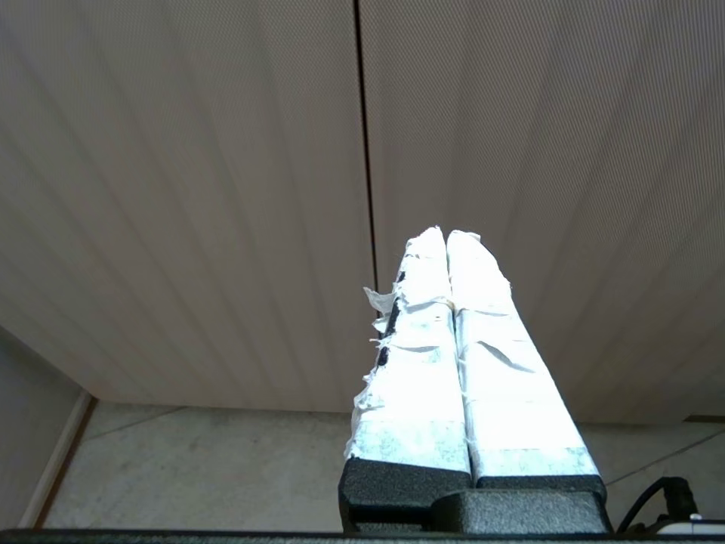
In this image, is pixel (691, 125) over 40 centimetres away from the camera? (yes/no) No
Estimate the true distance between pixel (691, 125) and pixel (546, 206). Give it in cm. Approx. 9.9 centimetres
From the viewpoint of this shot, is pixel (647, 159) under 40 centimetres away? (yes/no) Yes
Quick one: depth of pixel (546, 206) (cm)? Approx. 33.5 centimetres
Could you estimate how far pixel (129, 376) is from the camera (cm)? Approx. 65.8 centimetres
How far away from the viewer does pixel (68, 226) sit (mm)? Approx. 408 millimetres
